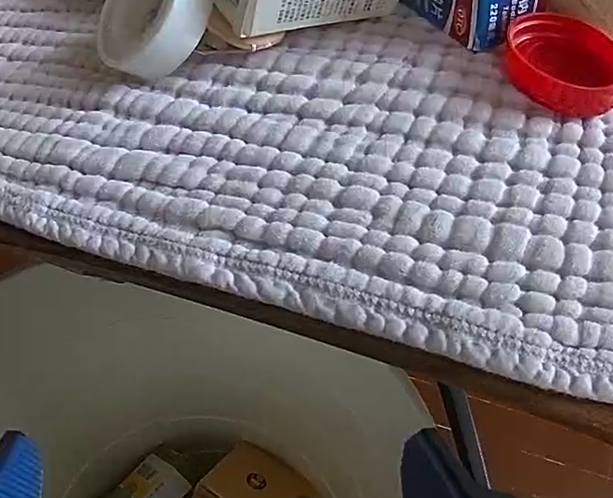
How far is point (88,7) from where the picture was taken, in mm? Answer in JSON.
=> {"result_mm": 257}
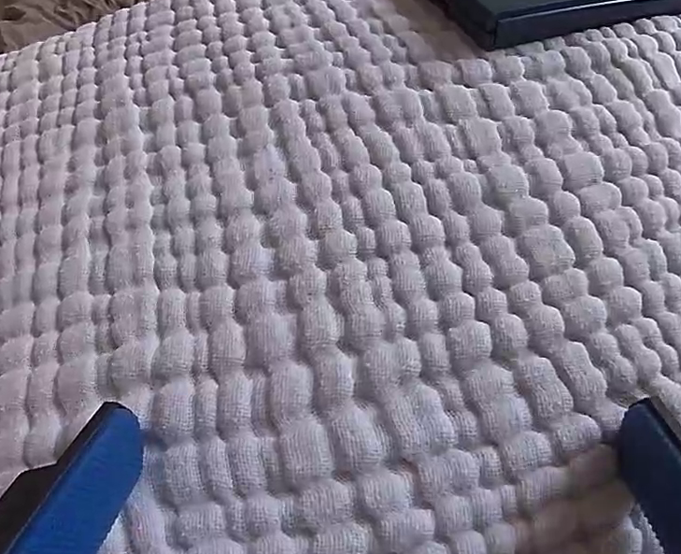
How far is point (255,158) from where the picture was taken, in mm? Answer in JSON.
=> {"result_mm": 157}
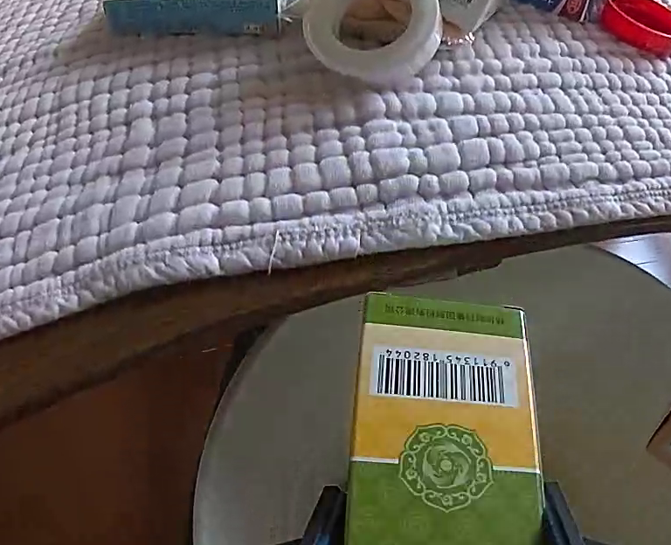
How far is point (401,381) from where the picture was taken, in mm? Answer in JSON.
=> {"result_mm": 114}
